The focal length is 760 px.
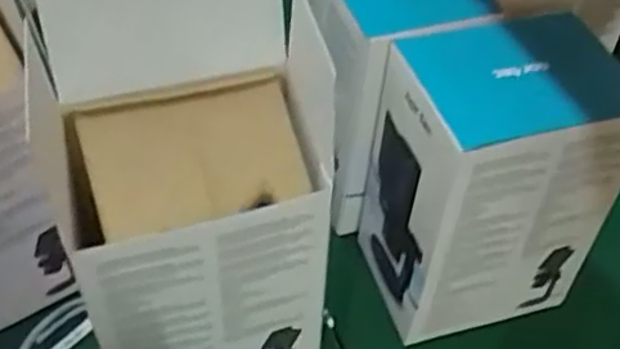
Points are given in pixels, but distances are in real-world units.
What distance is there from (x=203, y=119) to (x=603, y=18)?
0.371 meters

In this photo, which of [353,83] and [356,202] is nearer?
[353,83]

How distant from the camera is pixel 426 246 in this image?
551mm

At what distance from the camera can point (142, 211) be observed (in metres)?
0.486

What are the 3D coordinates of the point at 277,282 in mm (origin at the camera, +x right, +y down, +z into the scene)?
(-21, 68, 482)

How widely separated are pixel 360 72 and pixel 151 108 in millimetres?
175

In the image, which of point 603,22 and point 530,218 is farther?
point 603,22

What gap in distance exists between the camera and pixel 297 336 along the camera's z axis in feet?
1.801

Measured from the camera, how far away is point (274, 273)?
1.550 feet

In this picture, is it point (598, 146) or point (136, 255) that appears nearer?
point (136, 255)

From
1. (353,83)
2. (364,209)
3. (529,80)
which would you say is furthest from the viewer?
(364,209)

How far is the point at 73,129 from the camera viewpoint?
46.1cm

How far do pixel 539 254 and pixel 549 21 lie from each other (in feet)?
0.580

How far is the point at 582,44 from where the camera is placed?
54.0 cm

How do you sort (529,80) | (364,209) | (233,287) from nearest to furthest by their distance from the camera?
(233,287) < (529,80) < (364,209)

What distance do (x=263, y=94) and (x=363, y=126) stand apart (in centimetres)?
14.5

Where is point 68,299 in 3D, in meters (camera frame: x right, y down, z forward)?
(-0.200, 0.103, 0.630)

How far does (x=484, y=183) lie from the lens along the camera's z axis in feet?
1.638

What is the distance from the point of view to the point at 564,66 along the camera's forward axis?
1.719 feet

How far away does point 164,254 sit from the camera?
1.366 feet

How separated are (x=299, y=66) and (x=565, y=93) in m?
0.185

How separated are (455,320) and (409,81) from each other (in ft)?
0.712

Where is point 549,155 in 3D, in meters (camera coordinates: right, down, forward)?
(0.156, -0.013, 0.493)
